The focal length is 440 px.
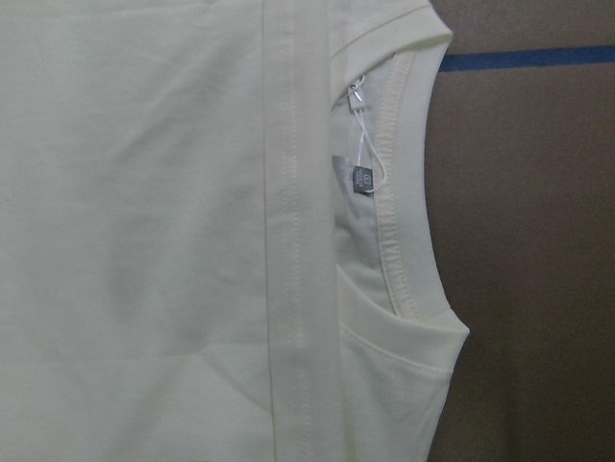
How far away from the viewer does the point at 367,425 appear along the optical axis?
0.228 m

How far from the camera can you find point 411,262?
9.32 inches

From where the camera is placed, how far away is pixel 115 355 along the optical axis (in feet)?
0.802

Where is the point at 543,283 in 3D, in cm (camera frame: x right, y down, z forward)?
(12.3, 2.8, 23.2)

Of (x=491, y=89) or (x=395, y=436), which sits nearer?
(x=395, y=436)

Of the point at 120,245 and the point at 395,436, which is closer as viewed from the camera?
the point at 395,436

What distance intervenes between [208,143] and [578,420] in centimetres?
24.3

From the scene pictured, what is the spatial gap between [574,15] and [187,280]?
0.862 ft

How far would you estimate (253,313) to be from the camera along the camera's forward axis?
239 mm

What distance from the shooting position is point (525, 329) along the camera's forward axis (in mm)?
230

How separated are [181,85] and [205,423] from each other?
0.190 metres

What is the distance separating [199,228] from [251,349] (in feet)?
0.238

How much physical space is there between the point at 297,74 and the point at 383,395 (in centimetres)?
17.9

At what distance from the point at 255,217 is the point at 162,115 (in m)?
0.083

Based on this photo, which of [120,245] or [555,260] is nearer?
[555,260]

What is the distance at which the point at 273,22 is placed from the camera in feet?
0.844

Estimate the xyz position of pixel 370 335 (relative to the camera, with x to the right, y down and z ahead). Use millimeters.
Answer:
(32, 55, 233)

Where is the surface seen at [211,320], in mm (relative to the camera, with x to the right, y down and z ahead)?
(-53, 49, 242)

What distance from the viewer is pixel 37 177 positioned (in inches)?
10.42

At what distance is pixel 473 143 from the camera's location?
245 mm

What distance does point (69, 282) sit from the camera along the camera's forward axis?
0.255 meters
